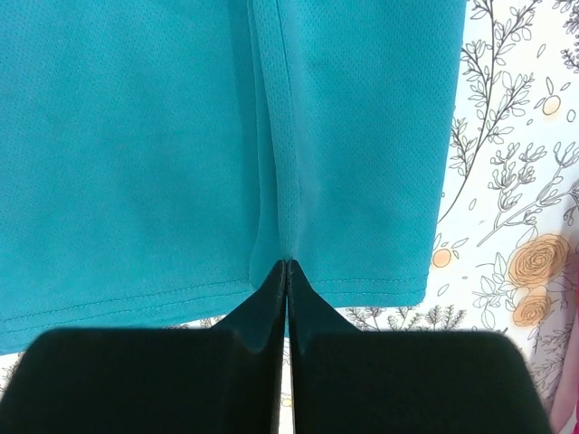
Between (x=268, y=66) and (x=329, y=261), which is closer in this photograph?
(x=268, y=66)

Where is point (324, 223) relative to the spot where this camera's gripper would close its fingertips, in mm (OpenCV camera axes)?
(18, -18, 20)

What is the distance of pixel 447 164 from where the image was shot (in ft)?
0.59

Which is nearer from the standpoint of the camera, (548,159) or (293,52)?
(293,52)

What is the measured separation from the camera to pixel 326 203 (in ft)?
0.54

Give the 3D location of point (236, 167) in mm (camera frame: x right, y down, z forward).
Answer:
(-24, -24, 161)

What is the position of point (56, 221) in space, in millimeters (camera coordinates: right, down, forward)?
(-110, 0, 165)

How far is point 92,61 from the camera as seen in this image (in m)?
0.14

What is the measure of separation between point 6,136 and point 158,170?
6.2 centimetres

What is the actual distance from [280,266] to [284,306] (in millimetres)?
36

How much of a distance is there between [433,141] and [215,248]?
0.11 m

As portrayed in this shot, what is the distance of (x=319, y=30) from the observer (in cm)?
13.6

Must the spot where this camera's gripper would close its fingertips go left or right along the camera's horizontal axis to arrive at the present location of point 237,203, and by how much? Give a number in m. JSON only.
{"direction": "left", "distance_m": 0.023}

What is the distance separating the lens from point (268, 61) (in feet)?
0.43

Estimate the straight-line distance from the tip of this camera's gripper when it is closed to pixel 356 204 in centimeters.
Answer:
4.5

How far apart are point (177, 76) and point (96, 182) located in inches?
2.41

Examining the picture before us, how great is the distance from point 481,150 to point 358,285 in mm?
92

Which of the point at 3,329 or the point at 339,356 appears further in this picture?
the point at 3,329

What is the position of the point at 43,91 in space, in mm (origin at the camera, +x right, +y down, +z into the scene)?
(-99, -52, 142)

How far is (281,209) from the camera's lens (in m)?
0.15

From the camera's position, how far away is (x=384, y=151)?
15.5cm

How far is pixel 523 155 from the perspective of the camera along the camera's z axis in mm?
182

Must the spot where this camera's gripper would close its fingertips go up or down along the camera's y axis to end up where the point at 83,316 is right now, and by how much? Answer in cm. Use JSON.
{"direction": "down", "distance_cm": 3.2}

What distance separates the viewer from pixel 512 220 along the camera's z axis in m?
0.20

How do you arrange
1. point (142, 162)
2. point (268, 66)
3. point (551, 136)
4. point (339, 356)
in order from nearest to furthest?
1. point (339, 356)
2. point (268, 66)
3. point (142, 162)
4. point (551, 136)

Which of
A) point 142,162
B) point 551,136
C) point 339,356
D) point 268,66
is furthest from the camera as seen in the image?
point 551,136

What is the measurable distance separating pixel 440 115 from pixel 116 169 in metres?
0.14
